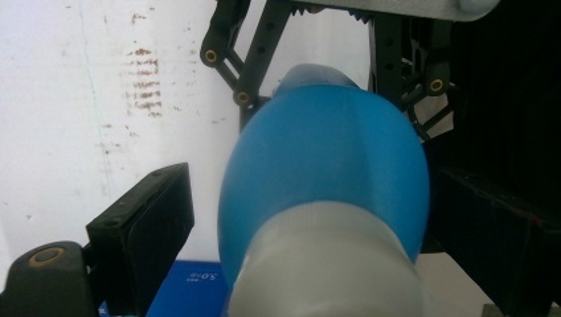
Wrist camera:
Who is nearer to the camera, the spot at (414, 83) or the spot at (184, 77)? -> the spot at (414, 83)
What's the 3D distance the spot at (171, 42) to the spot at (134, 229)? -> 28.7 cm
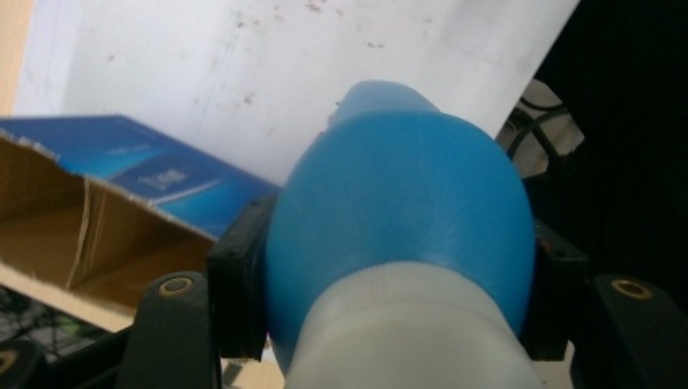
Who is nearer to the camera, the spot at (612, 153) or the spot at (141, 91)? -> the spot at (141, 91)
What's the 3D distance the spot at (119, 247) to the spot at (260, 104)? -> 19.6 cm
